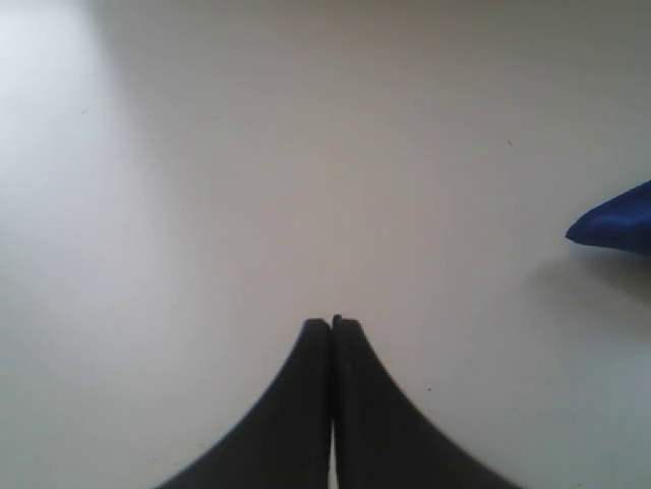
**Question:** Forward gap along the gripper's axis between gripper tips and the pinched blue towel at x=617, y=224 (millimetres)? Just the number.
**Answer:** 156

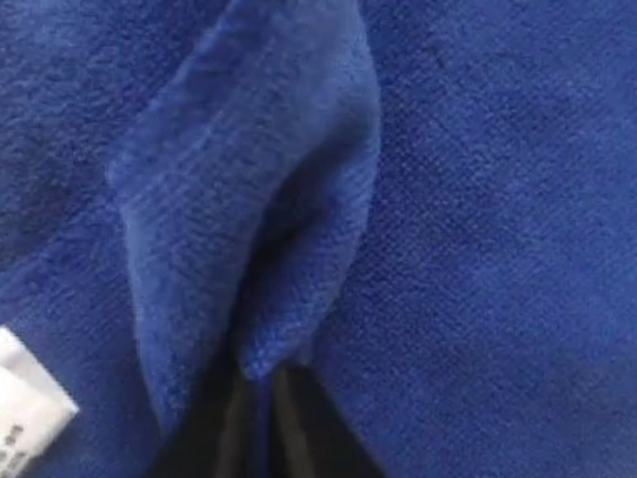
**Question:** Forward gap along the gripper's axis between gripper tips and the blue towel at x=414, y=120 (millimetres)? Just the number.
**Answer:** 27

